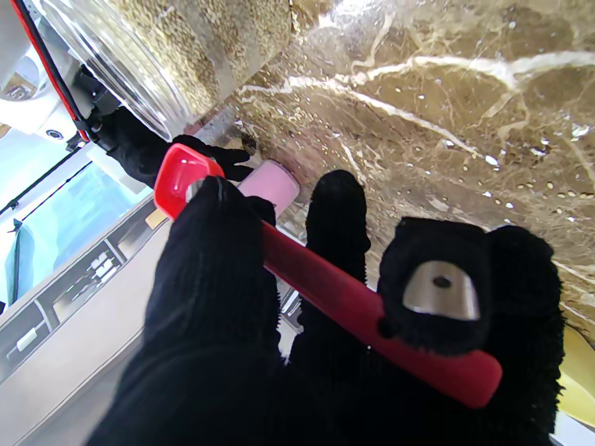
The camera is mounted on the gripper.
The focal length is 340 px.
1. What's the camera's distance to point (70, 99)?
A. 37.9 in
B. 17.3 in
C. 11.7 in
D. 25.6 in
C
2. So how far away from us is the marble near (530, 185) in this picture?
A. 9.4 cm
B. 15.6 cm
B
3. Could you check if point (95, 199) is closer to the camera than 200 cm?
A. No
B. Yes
A
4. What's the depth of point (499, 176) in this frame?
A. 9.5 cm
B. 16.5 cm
B
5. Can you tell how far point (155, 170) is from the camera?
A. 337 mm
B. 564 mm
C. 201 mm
A
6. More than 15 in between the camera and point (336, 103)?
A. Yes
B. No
B
